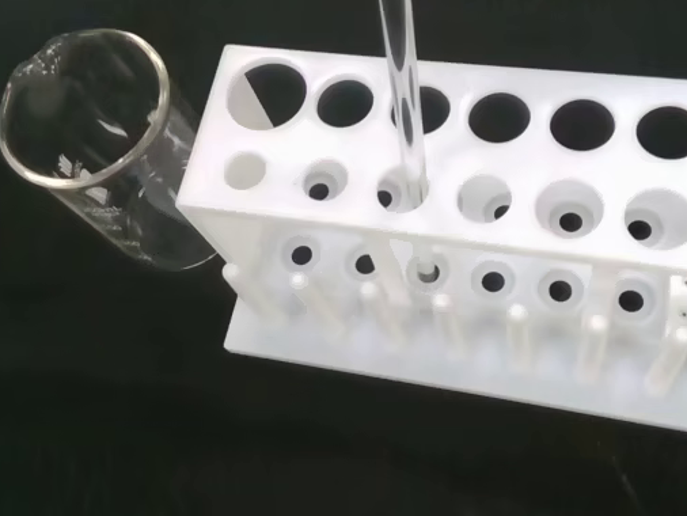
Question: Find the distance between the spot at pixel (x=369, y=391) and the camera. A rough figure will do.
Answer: It's about 35 cm away.

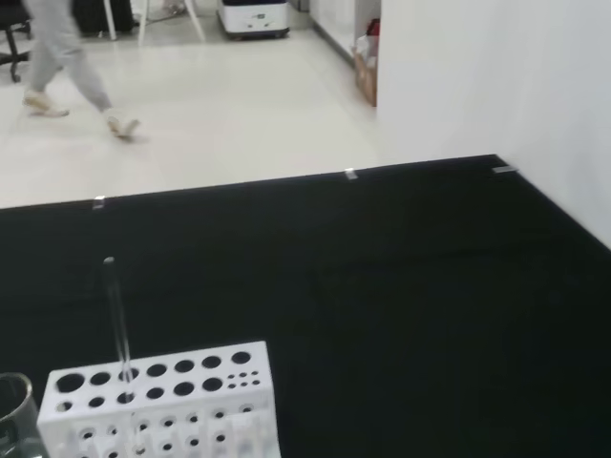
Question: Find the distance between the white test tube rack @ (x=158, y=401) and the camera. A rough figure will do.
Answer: It's about 58 cm away.

